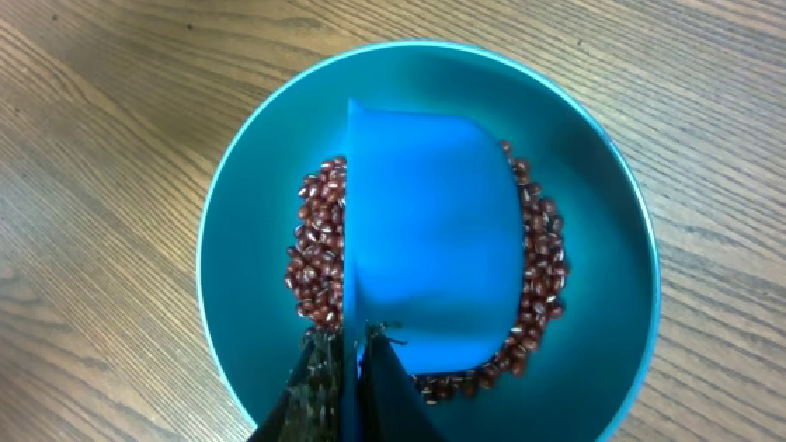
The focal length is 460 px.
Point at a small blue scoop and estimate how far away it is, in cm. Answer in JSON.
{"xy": [435, 254], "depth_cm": 11.3}
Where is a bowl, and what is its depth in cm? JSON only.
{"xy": [566, 402], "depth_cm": 16.5}
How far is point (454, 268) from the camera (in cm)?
11.4
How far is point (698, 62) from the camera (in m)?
0.229
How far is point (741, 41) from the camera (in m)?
0.224
